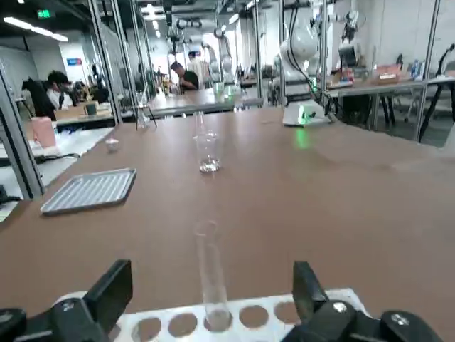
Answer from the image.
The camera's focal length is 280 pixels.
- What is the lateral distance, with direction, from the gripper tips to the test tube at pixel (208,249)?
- 6 millimetres left.
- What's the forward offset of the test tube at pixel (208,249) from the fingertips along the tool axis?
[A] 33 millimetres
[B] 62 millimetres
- A
